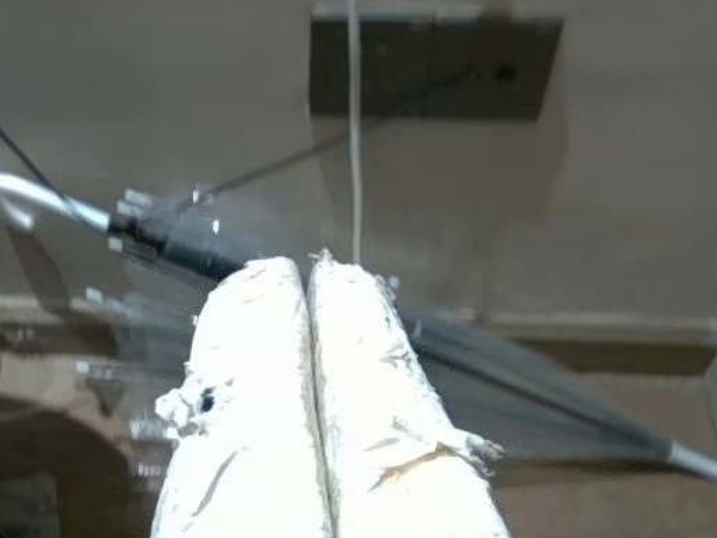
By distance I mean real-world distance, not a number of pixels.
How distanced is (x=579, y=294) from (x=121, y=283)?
441 millimetres

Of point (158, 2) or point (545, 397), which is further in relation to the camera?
point (545, 397)

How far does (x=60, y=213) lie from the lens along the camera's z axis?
2.608ft

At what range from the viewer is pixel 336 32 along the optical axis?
0.669m

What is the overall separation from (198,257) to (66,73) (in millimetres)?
186

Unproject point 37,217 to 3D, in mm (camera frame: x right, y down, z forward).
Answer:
(-296, -48, 806)

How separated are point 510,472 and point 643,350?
190mm

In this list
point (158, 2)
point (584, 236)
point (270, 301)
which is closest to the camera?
point (270, 301)

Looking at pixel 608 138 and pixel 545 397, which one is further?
pixel 545 397

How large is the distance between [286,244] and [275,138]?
12.9cm

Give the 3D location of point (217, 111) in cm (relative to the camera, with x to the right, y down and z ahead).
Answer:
(-11.3, -12.4, 72.1)

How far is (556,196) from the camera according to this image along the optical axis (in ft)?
2.624

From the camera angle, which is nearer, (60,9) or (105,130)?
(60,9)

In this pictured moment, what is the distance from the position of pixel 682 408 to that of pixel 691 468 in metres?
0.073

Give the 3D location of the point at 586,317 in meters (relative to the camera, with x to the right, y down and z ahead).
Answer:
(0.219, 0.050, 0.927)

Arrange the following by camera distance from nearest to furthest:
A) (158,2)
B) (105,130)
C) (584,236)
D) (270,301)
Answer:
1. (270,301)
2. (158,2)
3. (105,130)
4. (584,236)

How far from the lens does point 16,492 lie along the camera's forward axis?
32.86 inches

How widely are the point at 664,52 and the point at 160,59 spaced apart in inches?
14.35

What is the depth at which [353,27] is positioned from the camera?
0.662m

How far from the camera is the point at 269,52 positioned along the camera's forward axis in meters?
0.681

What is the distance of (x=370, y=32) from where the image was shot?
66.8 cm

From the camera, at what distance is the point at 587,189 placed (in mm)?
795

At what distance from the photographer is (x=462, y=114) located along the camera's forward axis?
72.6 centimetres
